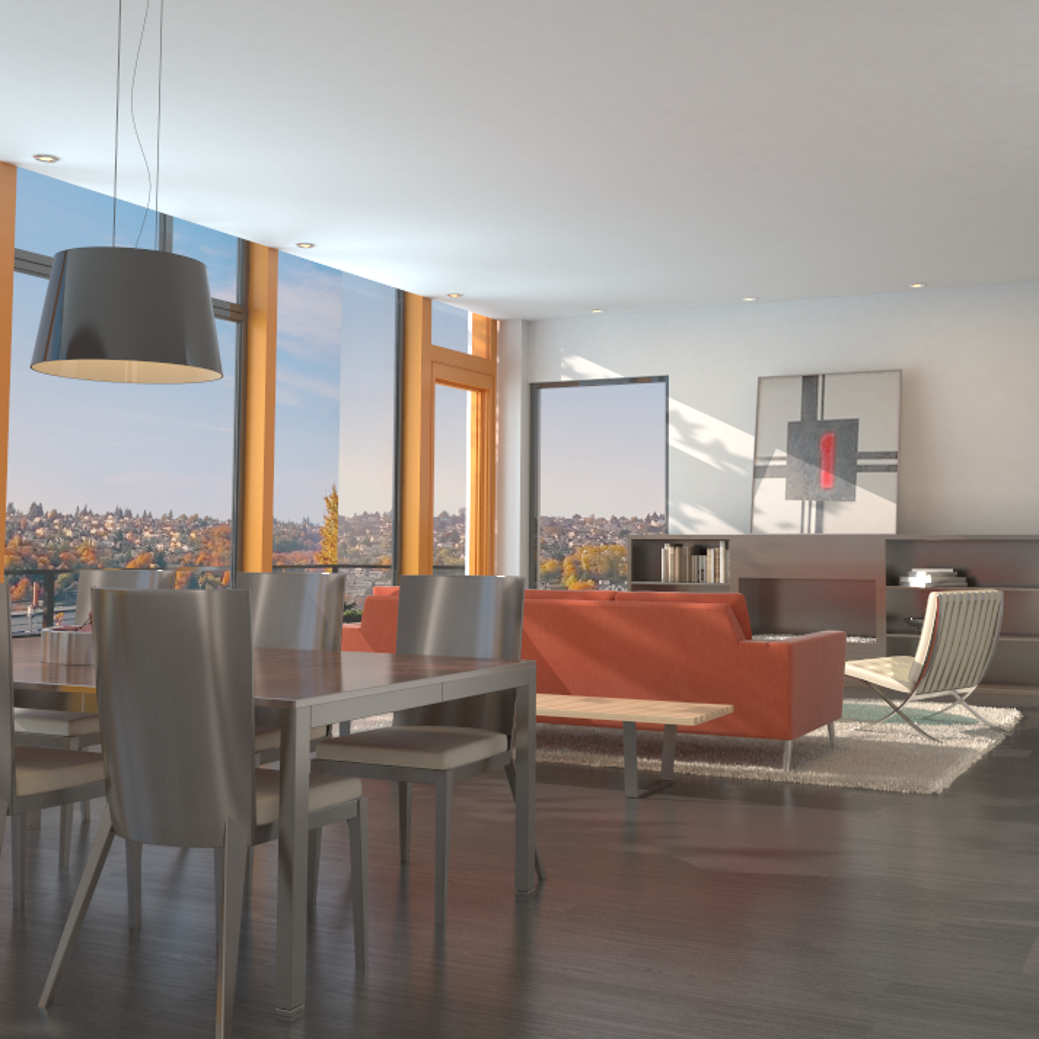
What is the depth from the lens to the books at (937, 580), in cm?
985.0
